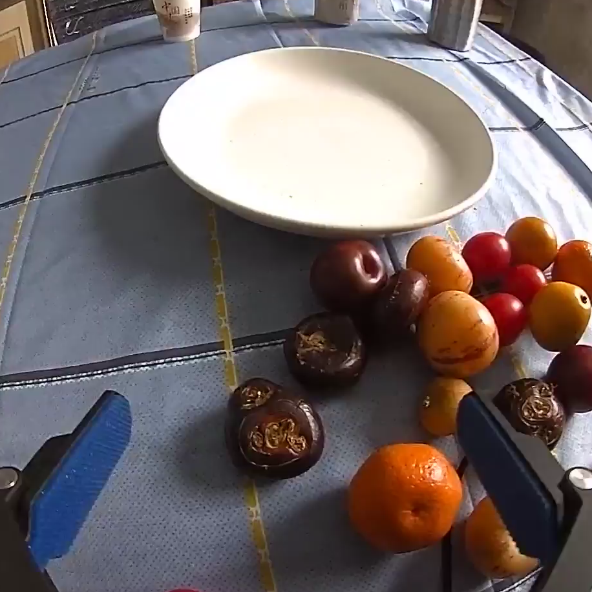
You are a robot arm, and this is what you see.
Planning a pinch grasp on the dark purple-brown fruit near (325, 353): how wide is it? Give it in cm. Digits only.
3.9
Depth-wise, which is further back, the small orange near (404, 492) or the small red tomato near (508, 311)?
small red tomato
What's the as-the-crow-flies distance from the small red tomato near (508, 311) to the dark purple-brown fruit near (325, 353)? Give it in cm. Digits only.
10.2
